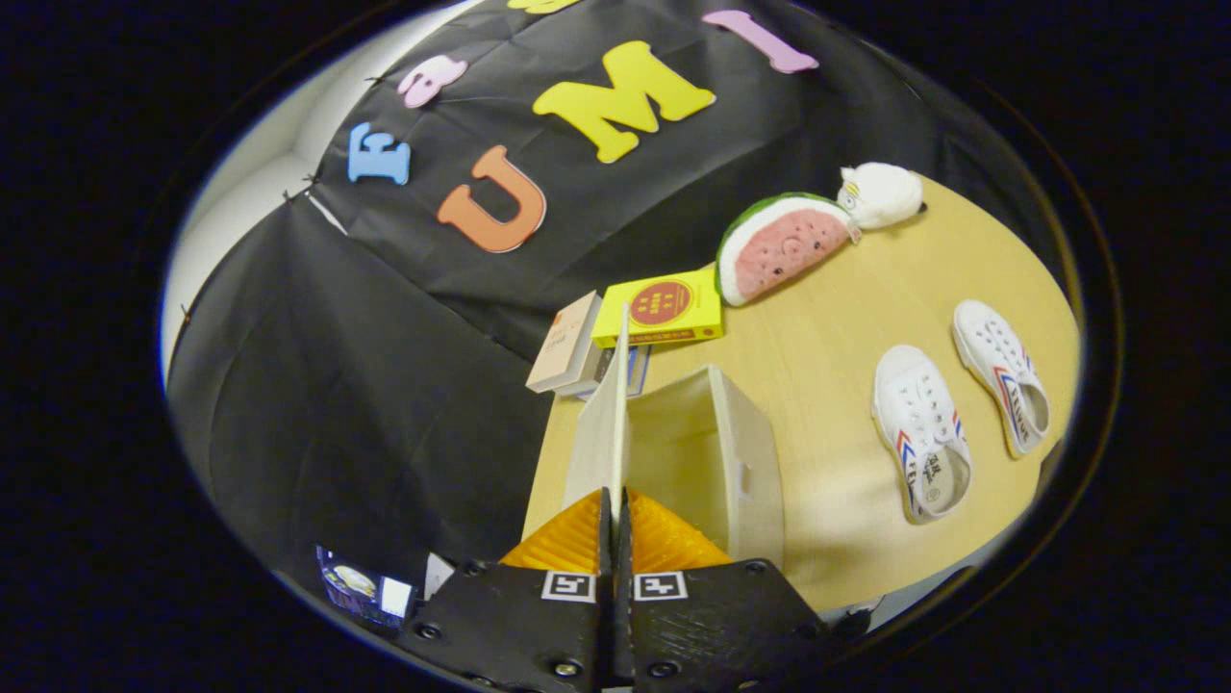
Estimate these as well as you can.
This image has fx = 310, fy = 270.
Q: need distance the yellow box at (x=673, y=301) to the watermelon-slice plush at (x=789, y=232)
A: 28.2cm or so.
Q: Tell me how far into the scene the watermelon-slice plush at (x=789, y=232) sits, measured from the camera.
A: 45.1cm or so.
Q: Determine the length of the yellow box.
A: About 27.1cm, I think.
